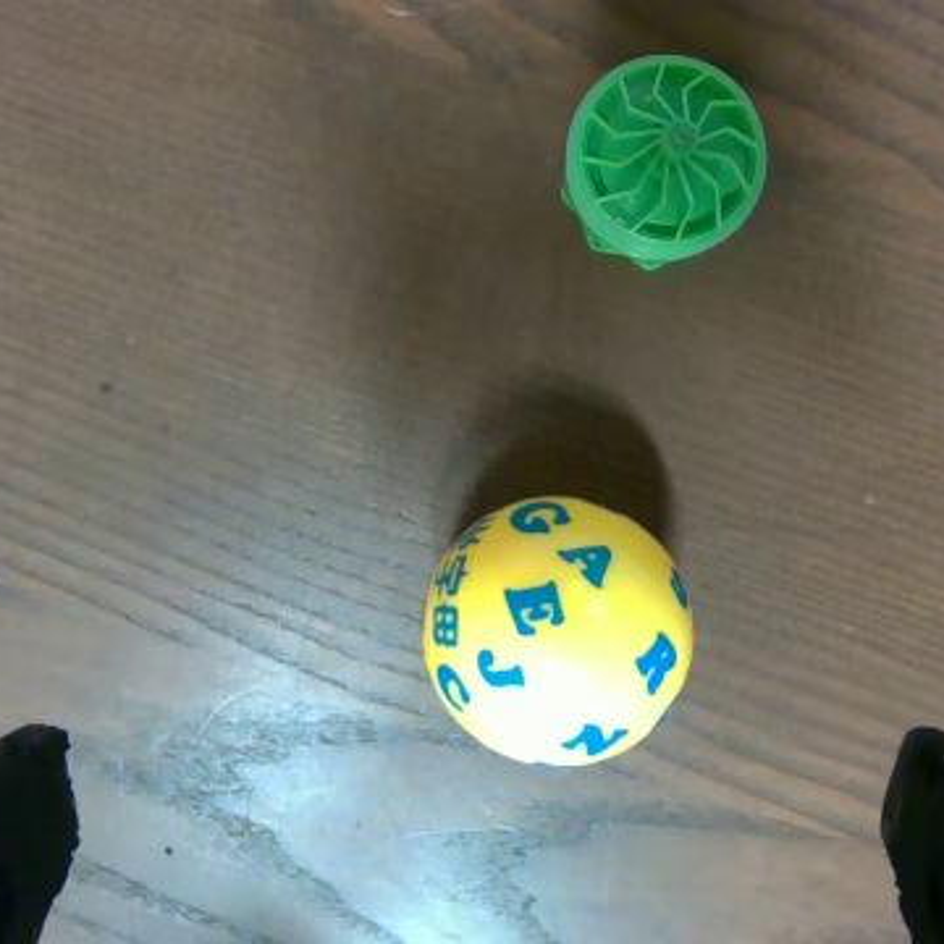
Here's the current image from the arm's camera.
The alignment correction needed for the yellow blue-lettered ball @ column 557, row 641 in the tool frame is 20 millimeters right and 41 millimeters down.
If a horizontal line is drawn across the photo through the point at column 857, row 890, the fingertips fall above it.
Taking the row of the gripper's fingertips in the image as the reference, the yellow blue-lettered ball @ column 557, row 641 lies above it.
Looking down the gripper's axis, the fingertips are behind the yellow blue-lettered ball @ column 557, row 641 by 78 millimeters.
